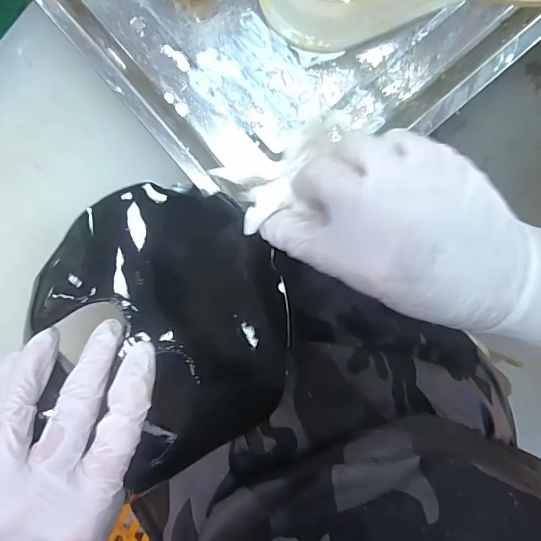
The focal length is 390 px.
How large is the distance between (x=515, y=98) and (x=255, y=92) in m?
0.950

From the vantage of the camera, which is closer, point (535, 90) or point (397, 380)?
point (397, 380)

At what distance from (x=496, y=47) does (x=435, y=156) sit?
0.127 metres

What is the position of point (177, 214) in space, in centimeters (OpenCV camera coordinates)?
(-6.8, -4.1, 27.8)

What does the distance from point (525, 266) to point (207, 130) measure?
0.680ft

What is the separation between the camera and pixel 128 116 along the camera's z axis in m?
0.257

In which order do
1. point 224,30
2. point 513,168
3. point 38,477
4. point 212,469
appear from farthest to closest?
point 513,168
point 212,469
point 224,30
point 38,477

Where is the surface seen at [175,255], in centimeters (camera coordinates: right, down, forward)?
(-7.0, -1.1, 28.2)

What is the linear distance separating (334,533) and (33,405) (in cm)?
17.1

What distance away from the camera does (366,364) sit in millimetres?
353

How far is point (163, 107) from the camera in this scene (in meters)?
0.261

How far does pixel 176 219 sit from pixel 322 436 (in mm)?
207

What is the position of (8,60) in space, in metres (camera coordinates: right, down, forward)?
(-0.199, -0.159, 0.267)

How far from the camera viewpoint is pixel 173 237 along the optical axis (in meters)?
0.280

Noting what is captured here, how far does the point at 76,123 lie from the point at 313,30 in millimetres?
179

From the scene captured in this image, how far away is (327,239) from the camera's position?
0.630 feet

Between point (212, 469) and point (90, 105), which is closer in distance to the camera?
point (90, 105)

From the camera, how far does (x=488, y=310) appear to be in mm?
194

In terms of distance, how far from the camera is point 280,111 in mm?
268

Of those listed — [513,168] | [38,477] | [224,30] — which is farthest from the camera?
[513,168]

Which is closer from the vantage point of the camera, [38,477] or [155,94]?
[38,477]

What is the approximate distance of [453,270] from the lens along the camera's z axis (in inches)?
7.35

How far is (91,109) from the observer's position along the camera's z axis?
0.263 meters
